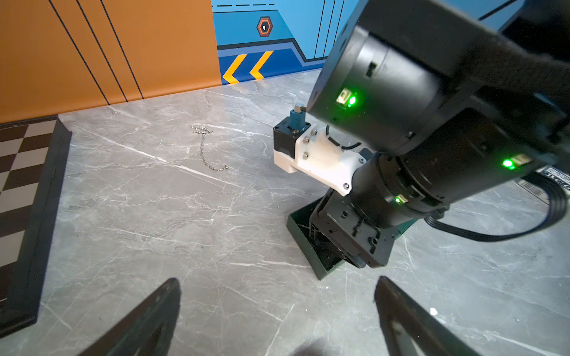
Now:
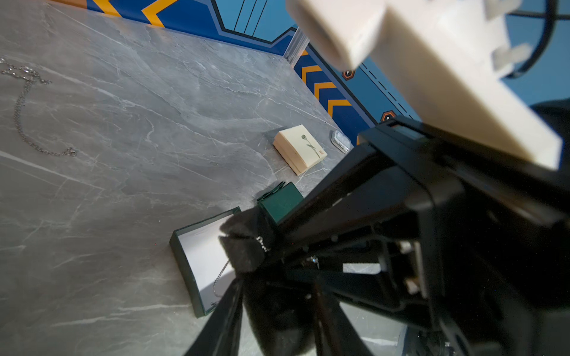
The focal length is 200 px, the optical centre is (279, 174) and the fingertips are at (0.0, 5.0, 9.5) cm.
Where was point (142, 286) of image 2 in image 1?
[273, 248]
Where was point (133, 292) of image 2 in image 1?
[268, 252]
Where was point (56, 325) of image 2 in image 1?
[231, 264]
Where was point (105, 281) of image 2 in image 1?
[252, 242]
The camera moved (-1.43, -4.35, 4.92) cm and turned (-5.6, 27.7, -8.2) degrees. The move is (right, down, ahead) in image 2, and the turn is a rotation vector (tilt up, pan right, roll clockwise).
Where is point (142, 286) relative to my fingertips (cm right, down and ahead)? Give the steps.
Same point in image 1: (273, 248)
Lens distortion: small
Corrected for the turn = (273, 248) rotated by (5.6, -27.7, 8.2) degrees = (157, 227)
Parallax in y = 227 - 286 = -59 px
Pixels from centre = 227 - 174 = 53 px
Depth = (focal length · move down - pixels from centre · move ahead) / parallax = (200 · (-4.35) - 53 · 4.92) / (-59) = (-870 - 260.76) / (-59) = -1130.76 / (-59) = 19.2 cm
Right of the camera ≈ -13.2 cm
Down from the camera ≈ 10.1 cm
Offset = (right, down, depth) - fingertips = (-13.2, 10.1, 19.2) - (0.0, 5.0, 9.5) = (-13.2, 5.1, 9.7) cm
Between the fingers? no
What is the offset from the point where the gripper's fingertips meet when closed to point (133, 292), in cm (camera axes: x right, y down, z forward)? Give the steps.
Same point in image 1: (268, 252)
Lens distortion: small
Corrected for the turn = (268, 252) rotated by (5.6, -27.7, 8.2) degrees = (150, 231)
Parallax in y = 231 - 292 = -61 px
Pixels from centre = 231 - 174 = 57 px
Depth = (focal length · move down - pixels from centre · move ahead) / parallax = (200 · (-4.35) - 57 · 4.92) / (-61) = (-870 - 280.44) / (-61) = -1150.44 / (-61) = 18.9 cm
Right of the camera ≈ -13.8 cm
Down from the camera ≈ 10.5 cm
Offset = (right, down, depth) - fingertips = (-13.8, 10.5, 18.9) - (0.0, 5.0, 9.5) = (-13.8, 5.5, 9.4) cm
Between the fingers? no
